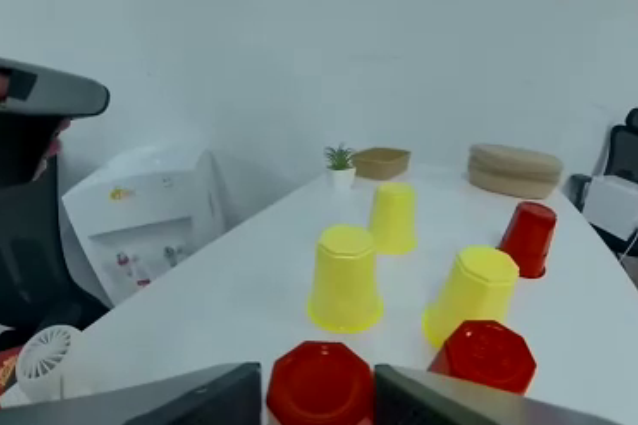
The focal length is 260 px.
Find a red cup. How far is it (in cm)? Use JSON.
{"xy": [530, 233], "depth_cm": 25.3}
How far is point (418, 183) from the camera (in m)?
0.58
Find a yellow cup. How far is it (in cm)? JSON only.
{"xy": [346, 303], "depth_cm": 21.4}
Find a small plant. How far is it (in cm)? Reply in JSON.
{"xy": [339, 157], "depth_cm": 52.1}
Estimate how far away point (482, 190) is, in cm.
53.6
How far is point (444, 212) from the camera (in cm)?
43.7
